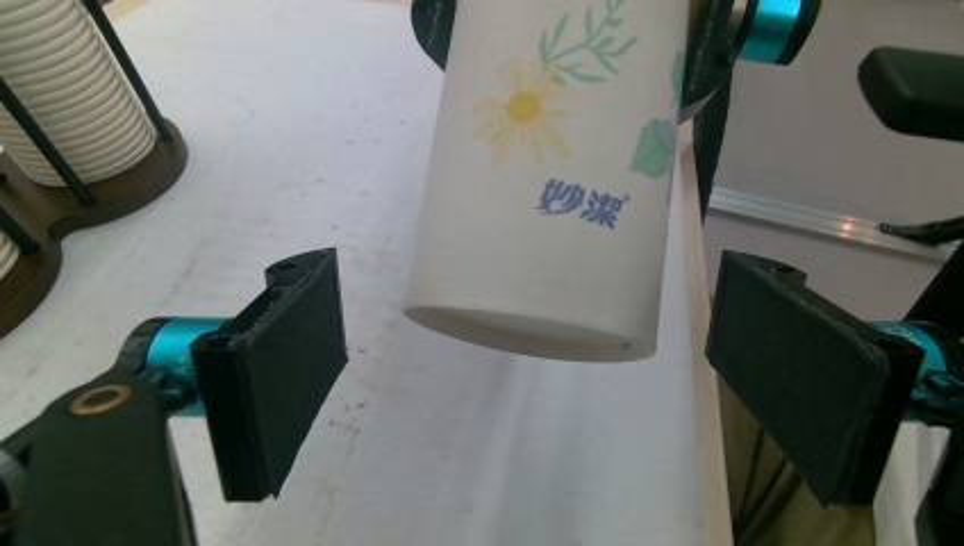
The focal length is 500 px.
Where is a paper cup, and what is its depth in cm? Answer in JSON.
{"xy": [537, 278], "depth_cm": 8.5}
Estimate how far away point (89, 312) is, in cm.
24.3
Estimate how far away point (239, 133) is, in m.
0.342
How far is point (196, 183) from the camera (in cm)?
30.7
